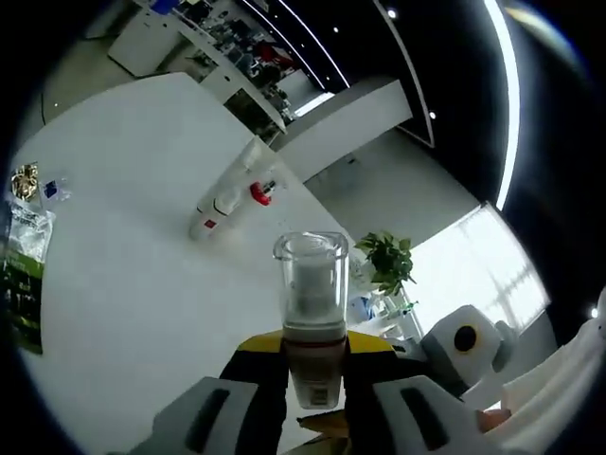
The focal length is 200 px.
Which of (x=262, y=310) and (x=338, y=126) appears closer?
(x=262, y=310)

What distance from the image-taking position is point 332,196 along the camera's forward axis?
3374mm

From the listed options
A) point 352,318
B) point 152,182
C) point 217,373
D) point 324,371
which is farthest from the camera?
point 352,318

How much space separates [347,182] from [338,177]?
0.247 m

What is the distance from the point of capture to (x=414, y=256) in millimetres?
2325

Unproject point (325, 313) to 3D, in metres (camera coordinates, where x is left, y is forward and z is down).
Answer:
(-0.006, 0.087, 0.033)

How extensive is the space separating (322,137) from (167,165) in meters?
2.544

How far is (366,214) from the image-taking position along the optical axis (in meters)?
2.904

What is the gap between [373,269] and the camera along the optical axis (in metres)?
1.028

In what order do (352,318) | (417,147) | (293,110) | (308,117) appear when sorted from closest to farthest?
(352,318) → (308,117) → (417,147) → (293,110)

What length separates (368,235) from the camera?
1.155m

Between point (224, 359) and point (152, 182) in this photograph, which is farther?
point (152, 182)

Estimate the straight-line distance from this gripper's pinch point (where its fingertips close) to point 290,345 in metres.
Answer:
0.036

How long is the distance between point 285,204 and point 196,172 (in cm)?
41.5

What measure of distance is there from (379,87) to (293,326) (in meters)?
2.950

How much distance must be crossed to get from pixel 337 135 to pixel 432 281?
2.267 m

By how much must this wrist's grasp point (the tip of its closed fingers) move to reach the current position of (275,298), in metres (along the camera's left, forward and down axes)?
(0.074, 0.277, 0.071)

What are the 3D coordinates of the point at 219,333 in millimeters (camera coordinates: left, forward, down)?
(132, 241, 132)

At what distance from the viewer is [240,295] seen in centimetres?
32.3

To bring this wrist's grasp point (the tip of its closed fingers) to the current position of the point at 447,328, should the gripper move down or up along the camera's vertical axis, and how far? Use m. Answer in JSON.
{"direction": "down", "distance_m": 0.026}

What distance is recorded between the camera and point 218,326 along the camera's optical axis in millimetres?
246

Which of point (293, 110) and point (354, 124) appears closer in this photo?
point (354, 124)

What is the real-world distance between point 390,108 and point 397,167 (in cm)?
101.9

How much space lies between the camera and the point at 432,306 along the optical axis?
1947mm

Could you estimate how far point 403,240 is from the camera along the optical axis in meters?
1.072

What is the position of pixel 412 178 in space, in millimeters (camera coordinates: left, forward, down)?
(-1558, 2720, -948)

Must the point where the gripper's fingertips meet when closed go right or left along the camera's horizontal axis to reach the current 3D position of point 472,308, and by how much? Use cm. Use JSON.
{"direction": "right", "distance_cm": 14.5}
